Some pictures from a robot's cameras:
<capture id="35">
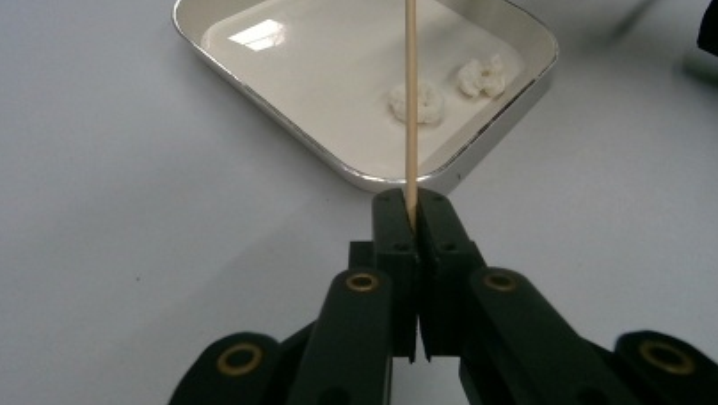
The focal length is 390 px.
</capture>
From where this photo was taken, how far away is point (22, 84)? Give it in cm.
16.7 cm
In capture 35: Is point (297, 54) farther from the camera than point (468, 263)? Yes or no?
yes
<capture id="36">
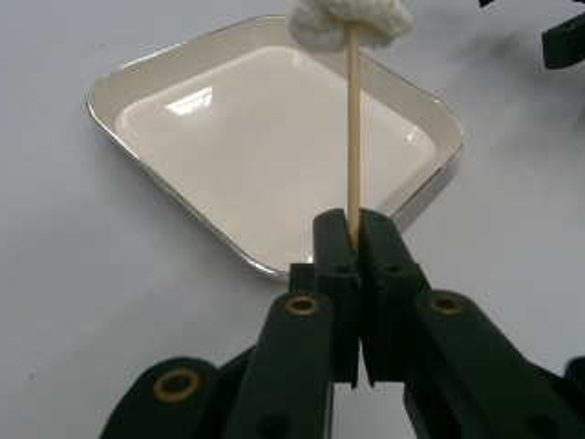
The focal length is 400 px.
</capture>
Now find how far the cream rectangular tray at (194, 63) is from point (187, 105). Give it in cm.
3.0 cm
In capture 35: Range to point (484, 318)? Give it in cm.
6.2 cm
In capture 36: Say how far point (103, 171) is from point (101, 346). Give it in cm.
8.3 cm
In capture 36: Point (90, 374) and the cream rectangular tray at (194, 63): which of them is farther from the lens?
the cream rectangular tray at (194, 63)
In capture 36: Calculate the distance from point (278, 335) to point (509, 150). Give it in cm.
22.7 cm
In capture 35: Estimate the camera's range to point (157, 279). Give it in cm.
13.1 cm
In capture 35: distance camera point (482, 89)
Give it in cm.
18.7 cm
